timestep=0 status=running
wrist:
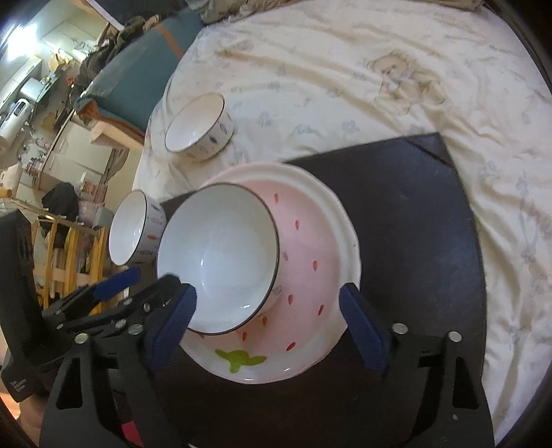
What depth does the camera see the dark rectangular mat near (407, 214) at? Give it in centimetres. 16.3 centimeters
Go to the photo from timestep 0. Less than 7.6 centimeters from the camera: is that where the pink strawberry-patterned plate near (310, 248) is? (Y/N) N
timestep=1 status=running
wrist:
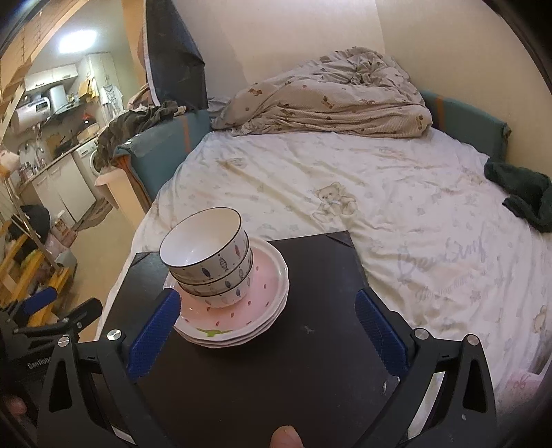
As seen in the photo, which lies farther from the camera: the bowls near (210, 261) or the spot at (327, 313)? the spot at (327, 313)
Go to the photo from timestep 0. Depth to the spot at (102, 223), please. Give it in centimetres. 126.6 centimeters
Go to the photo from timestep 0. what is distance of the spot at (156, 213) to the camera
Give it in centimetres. 25.4 centimeters
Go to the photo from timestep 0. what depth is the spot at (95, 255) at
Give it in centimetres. 112.1 centimeters
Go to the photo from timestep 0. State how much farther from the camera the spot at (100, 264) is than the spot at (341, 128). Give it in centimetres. 85.9 centimeters
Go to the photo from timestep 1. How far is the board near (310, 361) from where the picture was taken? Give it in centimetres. 23.0 centimeters
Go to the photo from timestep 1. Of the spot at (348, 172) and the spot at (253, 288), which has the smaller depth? the spot at (253, 288)
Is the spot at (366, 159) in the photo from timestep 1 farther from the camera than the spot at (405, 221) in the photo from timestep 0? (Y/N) Y
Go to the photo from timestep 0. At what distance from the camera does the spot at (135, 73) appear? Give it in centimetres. 37.2 centimeters
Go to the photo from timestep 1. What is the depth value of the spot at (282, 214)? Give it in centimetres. 48.0 centimeters
